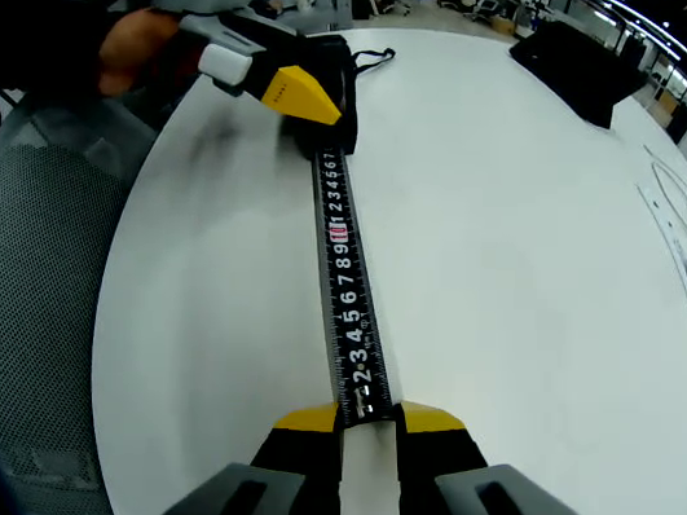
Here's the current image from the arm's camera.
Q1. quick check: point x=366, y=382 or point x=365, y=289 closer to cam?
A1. Point x=366, y=382.

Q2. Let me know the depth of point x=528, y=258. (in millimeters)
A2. 149mm.

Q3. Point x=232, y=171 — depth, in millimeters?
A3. 207mm.

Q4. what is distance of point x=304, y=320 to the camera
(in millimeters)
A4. 144mm.

